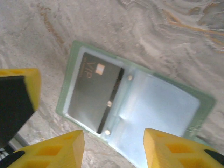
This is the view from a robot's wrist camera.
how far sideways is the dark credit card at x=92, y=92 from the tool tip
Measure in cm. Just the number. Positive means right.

-2.4

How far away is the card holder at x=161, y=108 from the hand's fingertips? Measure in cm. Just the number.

6.7

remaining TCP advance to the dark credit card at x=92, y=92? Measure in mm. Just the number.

72

